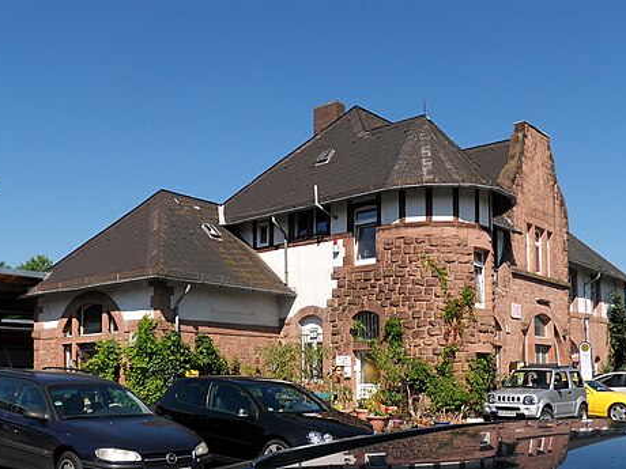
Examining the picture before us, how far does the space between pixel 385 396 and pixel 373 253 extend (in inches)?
169

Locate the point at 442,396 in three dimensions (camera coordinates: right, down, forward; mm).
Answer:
(3492, 4352, 21552)

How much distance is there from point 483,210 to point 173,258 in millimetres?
9163

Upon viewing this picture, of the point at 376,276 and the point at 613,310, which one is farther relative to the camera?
the point at 613,310

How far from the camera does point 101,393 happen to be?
1218cm

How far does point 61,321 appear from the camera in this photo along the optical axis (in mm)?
24799

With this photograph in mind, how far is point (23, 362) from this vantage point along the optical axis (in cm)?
4173

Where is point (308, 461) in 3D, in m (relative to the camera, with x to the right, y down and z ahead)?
(-0.02, 0.82, 2.92)

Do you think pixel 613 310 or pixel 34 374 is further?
pixel 613 310

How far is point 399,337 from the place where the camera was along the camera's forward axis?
2252cm

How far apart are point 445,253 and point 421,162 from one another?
285cm

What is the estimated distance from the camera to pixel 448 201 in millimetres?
22836

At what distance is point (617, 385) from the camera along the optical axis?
86.7 ft

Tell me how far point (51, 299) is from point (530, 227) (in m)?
16.6

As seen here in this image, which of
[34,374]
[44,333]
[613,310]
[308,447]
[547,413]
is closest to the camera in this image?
[308,447]

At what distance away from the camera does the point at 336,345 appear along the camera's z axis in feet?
79.6

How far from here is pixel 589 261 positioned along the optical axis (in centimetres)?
3663

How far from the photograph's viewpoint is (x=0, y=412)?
12.0 metres

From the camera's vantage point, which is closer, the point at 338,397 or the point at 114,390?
the point at 114,390

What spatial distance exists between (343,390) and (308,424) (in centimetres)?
1166

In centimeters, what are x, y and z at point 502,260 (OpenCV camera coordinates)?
(629, 86, 2649)

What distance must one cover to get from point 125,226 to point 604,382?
16.7 metres

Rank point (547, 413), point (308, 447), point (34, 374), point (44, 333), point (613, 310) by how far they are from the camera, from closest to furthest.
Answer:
point (308, 447)
point (34, 374)
point (547, 413)
point (44, 333)
point (613, 310)
